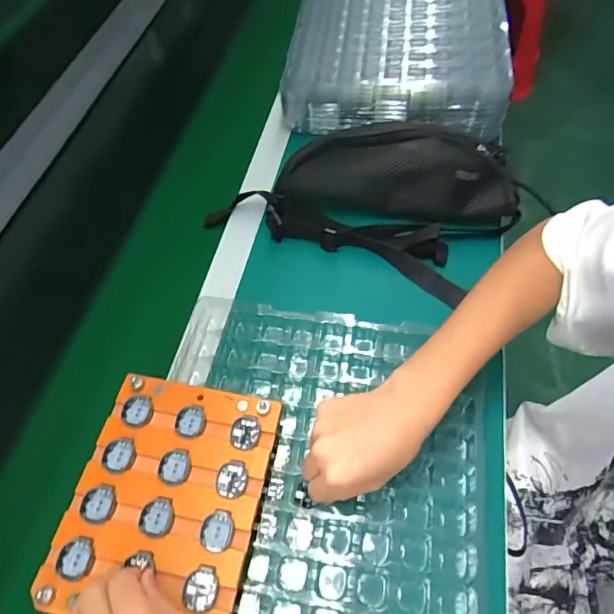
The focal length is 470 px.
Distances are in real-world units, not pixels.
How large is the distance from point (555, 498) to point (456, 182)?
35.4 cm

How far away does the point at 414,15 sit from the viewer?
0.707m

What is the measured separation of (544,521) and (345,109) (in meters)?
0.541

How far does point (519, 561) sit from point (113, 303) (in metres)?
0.598

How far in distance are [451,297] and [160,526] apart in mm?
365

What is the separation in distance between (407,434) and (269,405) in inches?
4.97

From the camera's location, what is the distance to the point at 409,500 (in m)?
0.403

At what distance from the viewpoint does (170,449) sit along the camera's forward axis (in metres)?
0.404

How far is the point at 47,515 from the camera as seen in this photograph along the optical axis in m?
0.663

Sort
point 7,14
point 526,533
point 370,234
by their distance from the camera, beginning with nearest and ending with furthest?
point 526,533
point 370,234
point 7,14

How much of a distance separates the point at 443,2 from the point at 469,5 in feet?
0.176

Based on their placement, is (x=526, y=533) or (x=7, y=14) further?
(x=7, y=14)

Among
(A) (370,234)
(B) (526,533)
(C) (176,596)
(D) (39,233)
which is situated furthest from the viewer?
(D) (39,233)

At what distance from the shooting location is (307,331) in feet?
1.649

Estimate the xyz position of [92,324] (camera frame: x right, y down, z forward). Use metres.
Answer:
(-0.312, 0.026, 0.686)

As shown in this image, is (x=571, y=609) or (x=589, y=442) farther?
(x=589, y=442)

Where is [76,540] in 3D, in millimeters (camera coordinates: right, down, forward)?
(-180, 182, 366)

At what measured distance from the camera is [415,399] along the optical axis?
36.4 cm

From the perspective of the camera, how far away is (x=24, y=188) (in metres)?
1.441

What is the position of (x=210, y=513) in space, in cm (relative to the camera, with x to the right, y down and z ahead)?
(-7.7, 16.5, 37.4)

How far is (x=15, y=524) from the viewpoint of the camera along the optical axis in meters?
0.647

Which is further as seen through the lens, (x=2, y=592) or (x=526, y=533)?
(x=2, y=592)

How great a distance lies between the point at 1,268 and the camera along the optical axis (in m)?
0.636
